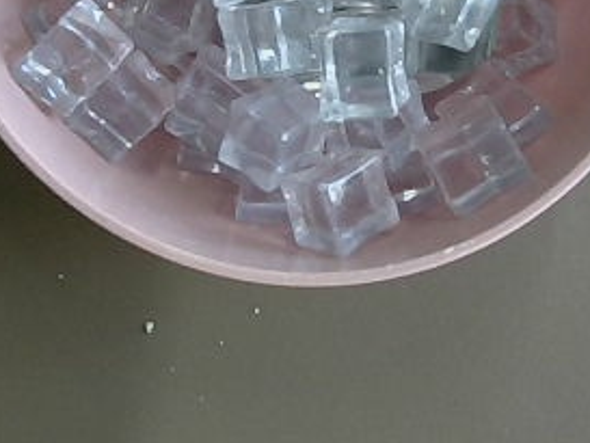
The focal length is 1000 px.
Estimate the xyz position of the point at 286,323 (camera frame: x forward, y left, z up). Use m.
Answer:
(0.350, 0.003, -0.035)

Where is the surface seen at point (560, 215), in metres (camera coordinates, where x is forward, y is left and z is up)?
(0.351, -0.093, 0.002)

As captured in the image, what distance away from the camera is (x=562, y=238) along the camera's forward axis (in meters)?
0.351

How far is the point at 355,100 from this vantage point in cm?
26.3

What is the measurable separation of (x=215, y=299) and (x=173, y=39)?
0.102 m

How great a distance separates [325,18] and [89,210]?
79mm

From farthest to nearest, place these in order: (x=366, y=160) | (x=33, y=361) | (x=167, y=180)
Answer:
1. (x=33, y=361)
2. (x=167, y=180)
3. (x=366, y=160)

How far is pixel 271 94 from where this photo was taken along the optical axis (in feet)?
0.880

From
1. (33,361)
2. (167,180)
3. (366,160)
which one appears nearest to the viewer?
(366,160)

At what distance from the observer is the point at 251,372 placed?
350 millimetres

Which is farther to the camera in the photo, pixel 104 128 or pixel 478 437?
pixel 478 437

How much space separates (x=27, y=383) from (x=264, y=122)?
143mm

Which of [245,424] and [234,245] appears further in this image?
[245,424]

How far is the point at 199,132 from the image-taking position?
292 mm

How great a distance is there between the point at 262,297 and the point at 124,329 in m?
0.049

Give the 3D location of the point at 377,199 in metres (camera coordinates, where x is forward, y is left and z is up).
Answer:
(0.274, -0.023, 0.006)

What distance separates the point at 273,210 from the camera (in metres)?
0.287

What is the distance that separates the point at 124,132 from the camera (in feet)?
0.941

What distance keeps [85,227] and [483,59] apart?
154mm

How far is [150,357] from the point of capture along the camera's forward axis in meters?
0.350

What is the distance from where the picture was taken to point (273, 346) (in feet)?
1.149

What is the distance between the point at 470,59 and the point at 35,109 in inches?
4.72

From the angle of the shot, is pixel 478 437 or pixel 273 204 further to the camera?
pixel 478 437
